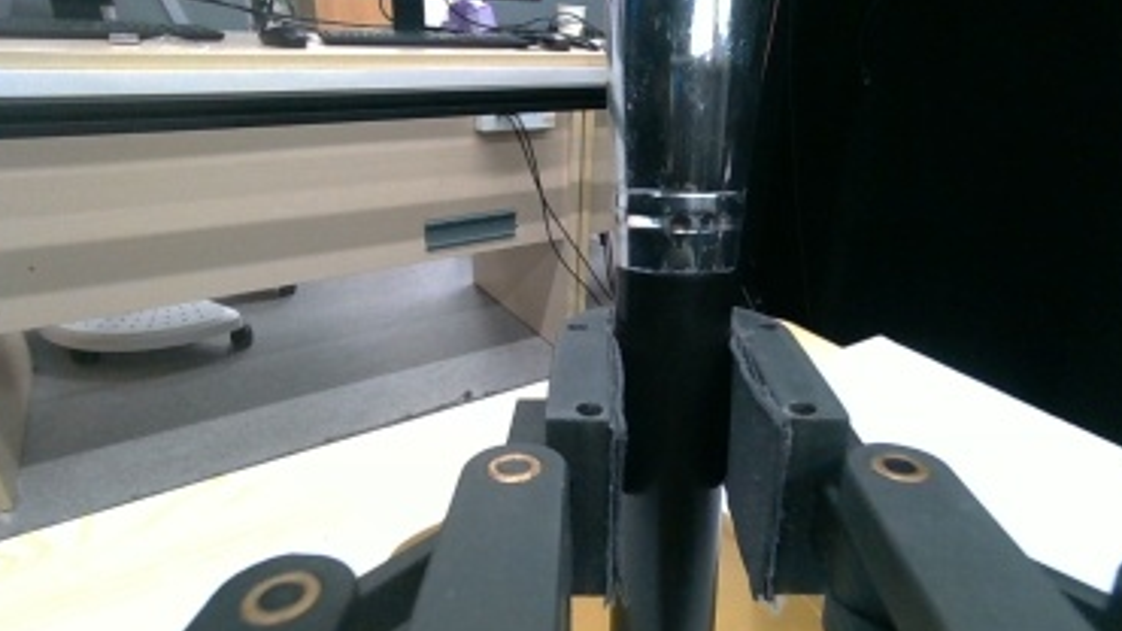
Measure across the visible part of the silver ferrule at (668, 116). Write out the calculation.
True span ~ 1.9 cm
Edge pixels: (613, 115), (752, 119)
Span in the image = sqrt((752 - 613)**2 + (119 - 115)**2) = 139 px
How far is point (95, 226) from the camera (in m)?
1.048
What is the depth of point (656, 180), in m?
0.089
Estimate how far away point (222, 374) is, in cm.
157.4
